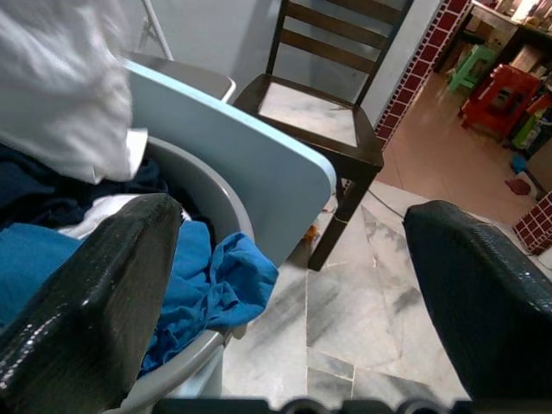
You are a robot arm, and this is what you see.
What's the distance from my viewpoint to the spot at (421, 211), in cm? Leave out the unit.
9.6
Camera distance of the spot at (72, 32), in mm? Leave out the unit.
236
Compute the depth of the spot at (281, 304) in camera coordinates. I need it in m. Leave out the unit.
0.981
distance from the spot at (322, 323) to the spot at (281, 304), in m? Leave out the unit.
0.123
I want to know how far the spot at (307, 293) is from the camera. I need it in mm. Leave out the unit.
1034
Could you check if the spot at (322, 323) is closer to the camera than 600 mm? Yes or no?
no
